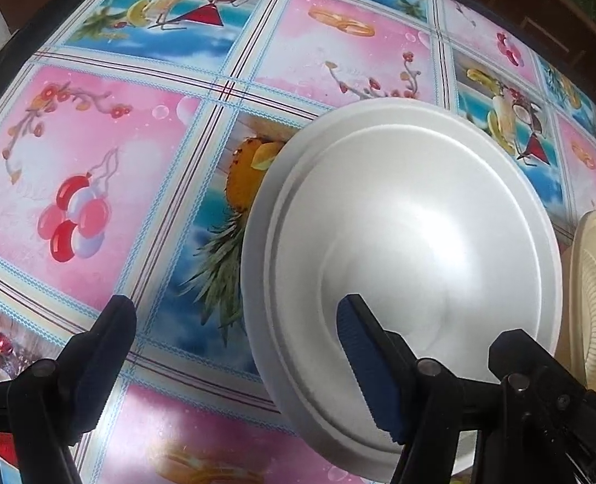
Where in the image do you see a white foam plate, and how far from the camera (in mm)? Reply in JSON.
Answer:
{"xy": [400, 256], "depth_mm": 166}

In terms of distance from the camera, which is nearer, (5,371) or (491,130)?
(5,371)

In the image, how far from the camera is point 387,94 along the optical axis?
203mm

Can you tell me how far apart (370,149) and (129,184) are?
0.12 meters

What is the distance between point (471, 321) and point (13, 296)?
23.1cm

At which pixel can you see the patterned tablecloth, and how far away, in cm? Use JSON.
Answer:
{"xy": [121, 157], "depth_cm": 15.3}

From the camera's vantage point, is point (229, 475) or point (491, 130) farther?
point (491, 130)

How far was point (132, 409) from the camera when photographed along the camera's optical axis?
0.12 metres

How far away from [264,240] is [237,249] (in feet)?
0.18

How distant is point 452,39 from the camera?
0.25m

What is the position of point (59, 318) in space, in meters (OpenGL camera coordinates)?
(-0.107, -0.039, -0.125)

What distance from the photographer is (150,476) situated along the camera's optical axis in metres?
0.12

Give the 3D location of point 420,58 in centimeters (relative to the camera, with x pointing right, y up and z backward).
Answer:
(10.3, 13.8, -22.5)

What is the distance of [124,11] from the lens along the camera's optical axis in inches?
7.27

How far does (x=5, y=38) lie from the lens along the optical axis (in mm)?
909

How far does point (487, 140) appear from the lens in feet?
0.46

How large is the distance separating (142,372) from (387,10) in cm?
31.9

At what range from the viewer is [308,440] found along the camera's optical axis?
0.291 ft

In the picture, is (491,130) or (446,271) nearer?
(446,271)
